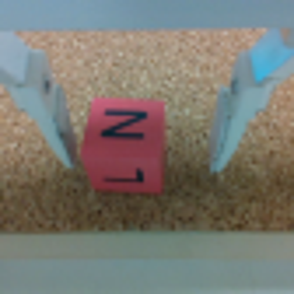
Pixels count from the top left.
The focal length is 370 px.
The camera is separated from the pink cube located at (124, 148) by 15.4 centimetres.
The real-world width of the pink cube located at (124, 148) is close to 3.2 centimetres.
